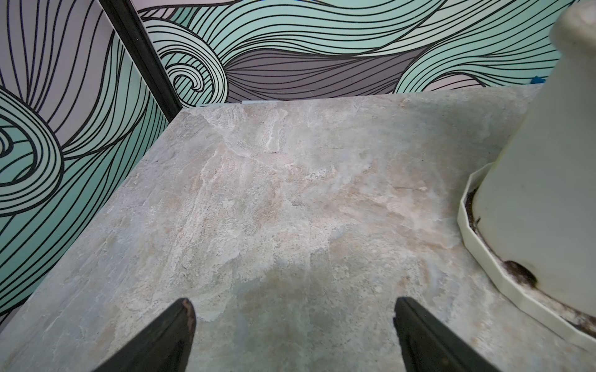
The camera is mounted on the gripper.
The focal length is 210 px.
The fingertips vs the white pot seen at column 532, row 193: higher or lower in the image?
lower

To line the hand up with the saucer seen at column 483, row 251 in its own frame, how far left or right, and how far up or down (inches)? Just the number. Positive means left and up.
[-5.9, -1.1]

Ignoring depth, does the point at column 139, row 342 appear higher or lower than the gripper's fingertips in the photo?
lower

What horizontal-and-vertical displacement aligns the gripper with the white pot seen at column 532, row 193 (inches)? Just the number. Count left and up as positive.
[-6.0, 1.0]

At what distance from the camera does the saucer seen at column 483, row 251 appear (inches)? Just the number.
6.4

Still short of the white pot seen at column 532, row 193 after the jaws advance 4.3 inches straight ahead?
no

